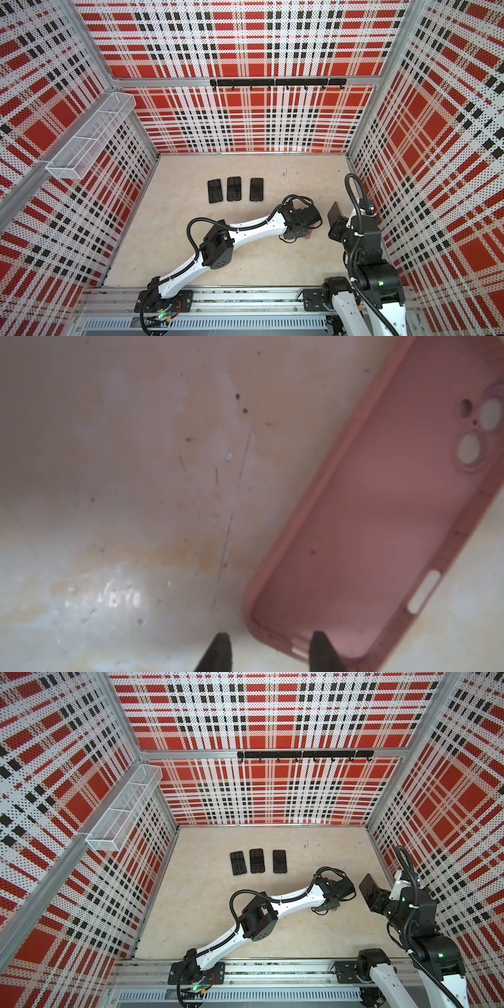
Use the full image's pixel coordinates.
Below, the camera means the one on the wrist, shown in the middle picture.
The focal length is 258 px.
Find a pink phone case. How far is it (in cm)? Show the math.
Location: (393, 496)
Edges: (295, 657), (499, 337)
Apparent size = √((499 − 295)² + (657 − 337)²) = 379 px
Real size ≈ 15.6 cm
Depth = focal length × real size ÷ apparent size = 258 × 15.6 ÷ 379 = 10.6 cm
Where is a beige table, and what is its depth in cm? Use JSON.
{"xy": [56, 473], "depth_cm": 8.6}
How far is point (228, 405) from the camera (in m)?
0.10
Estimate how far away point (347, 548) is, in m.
0.11
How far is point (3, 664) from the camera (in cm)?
9.3
